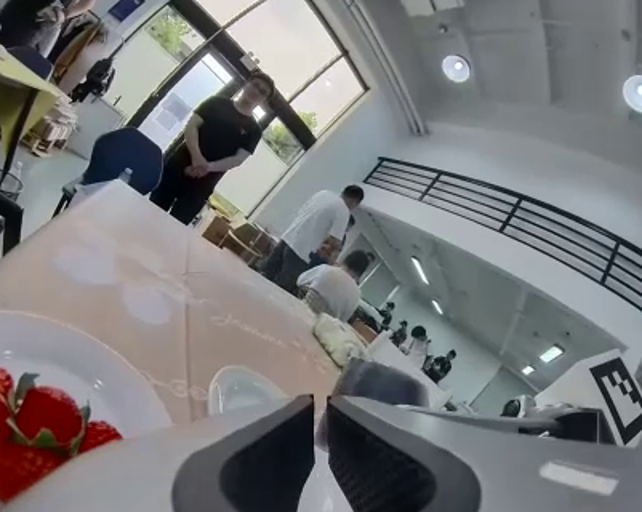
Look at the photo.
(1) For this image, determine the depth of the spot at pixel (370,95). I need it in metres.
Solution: 4.532 m
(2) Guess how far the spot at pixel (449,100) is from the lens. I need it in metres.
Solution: 4.611 m
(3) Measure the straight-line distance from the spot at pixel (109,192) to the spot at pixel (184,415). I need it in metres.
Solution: 0.433 m
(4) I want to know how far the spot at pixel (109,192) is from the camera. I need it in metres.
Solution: 0.362 m
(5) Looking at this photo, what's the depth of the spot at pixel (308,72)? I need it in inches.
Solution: 153.1 in
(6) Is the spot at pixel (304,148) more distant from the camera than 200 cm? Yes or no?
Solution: yes
